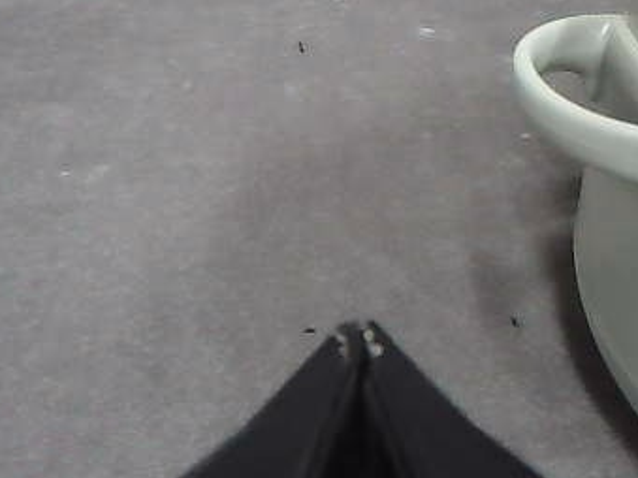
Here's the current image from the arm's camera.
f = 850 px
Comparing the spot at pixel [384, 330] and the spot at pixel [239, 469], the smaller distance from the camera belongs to the spot at pixel [239, 469].
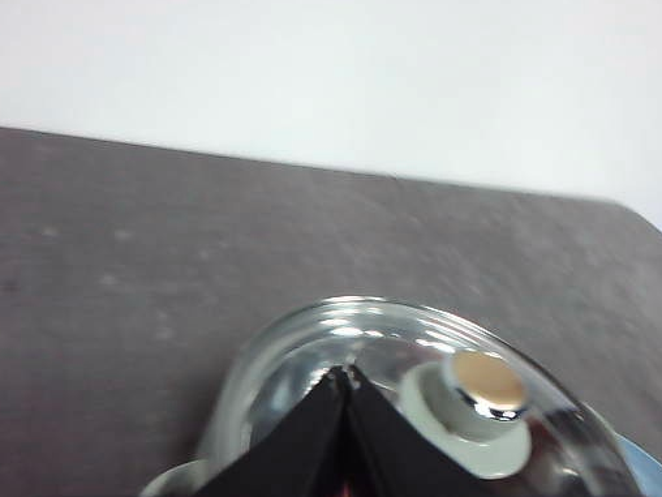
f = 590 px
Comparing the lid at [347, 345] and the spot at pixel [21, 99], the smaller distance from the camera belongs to the lid at [347, 345].
